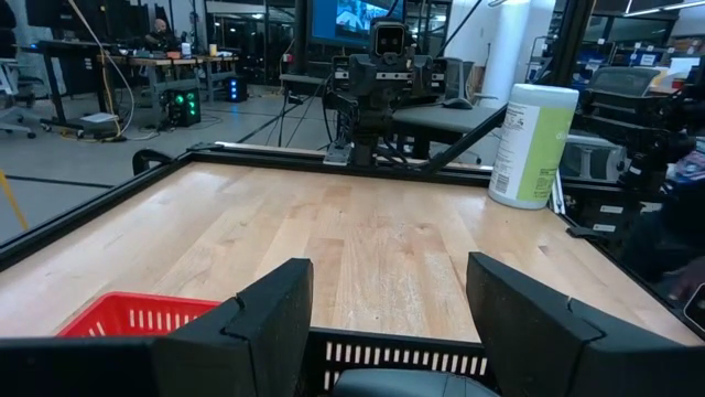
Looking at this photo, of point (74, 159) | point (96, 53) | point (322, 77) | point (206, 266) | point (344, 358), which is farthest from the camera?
point (96, 53)

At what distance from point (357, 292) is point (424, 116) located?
87.6 centimetres

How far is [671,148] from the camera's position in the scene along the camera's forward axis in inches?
27.74

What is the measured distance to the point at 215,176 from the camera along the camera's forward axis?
681 millimetres

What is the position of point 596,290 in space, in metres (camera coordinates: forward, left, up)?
(0.420, -0.286, -0.105)

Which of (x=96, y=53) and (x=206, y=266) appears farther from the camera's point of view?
(x=96, y=53)

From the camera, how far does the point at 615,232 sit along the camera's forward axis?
0.76m

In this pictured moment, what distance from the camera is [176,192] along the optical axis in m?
0.60

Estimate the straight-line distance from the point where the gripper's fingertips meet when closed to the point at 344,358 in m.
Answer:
0.18

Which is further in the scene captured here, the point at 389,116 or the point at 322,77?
the point at 322,77

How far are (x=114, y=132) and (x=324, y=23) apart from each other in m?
3.86

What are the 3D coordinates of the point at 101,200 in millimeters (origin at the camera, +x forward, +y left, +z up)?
(515, 369, 3)

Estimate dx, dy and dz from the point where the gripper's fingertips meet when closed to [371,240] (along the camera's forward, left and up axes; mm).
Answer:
(384, -12, -34)

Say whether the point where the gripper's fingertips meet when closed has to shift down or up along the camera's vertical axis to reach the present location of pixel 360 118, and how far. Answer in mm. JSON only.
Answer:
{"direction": "up", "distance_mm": 183}

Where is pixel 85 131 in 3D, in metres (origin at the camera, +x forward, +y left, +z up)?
(3.904, 2.987, 0.778)

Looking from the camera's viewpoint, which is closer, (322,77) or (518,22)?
(322,77)

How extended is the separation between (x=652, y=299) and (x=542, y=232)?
0.565 ft

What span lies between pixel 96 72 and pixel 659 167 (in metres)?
5.27

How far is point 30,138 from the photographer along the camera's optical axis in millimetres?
3750

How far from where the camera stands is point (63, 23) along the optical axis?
3.69 m

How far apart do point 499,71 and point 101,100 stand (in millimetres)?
5201

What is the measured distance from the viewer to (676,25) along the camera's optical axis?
436.6 centimetres

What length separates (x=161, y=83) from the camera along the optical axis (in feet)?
15.44

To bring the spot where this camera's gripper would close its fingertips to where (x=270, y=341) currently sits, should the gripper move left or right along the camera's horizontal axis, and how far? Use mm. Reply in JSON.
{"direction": "left", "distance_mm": 26}

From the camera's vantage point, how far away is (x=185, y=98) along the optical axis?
4.81 m

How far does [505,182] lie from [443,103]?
2.915ft

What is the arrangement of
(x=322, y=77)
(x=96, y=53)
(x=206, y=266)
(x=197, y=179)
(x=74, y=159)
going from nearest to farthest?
1. (x=206, y=266)
2. (x=197, y=179)
3. (x=322, y=77)
4. (x=74, y=159)
5. (x=96, y=53)
